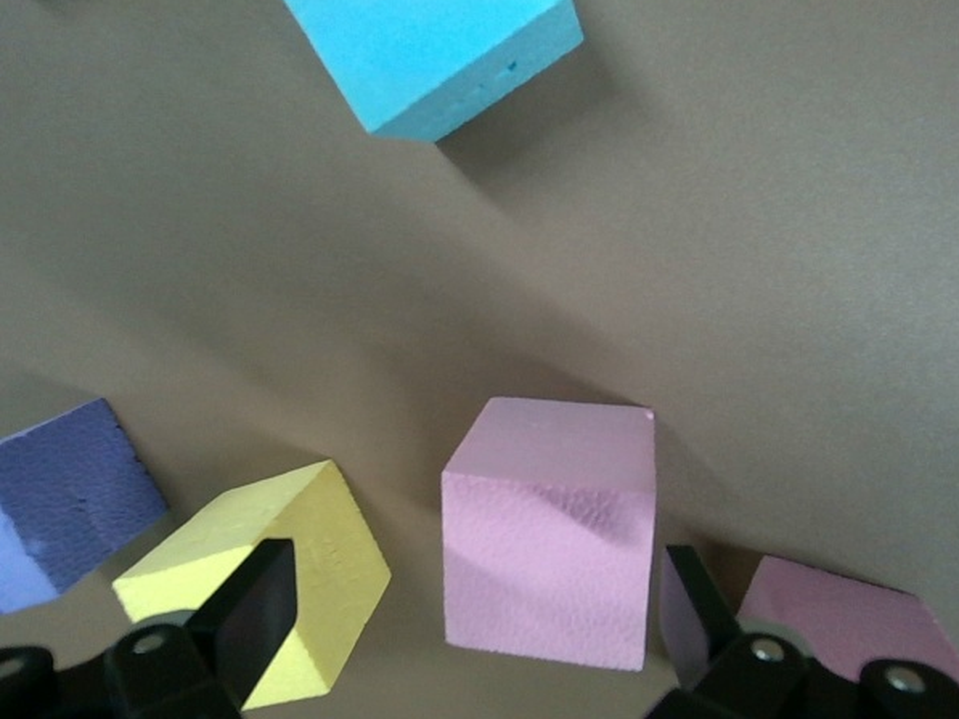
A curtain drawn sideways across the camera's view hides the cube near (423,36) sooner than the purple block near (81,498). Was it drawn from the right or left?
right

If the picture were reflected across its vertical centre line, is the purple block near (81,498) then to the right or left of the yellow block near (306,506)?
right

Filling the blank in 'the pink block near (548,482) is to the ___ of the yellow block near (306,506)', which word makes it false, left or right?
left

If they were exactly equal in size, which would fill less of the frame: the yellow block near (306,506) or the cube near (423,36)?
the yellow block

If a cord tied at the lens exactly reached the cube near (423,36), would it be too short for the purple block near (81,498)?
yes

